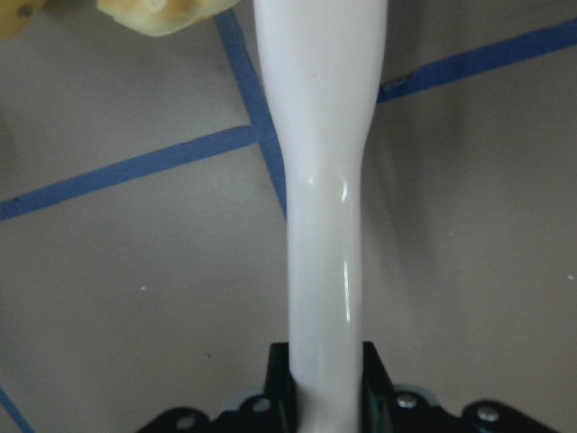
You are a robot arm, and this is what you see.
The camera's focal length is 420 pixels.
The distance from the camera to point <115, 87> is 19.0 centimetres.
The depth at point <348, 224> is 12.5 centimetres.
The z-distance from the camera to point <148, 256> is 22.7 centimetres.
The depth of point <538, 278> is 20.8 centimetres.
Point <292, 94> lies at roughly 12.2 centimetres from the camera.
The range from the camera to point <488, 23> is 16.4 centimetres.
The vector from point <488, 23> to point <115, 87> has a length of 16.0 centimetres.
Going straight from point <148, 256> to point <343, 326> covers 13.7 centimetres.
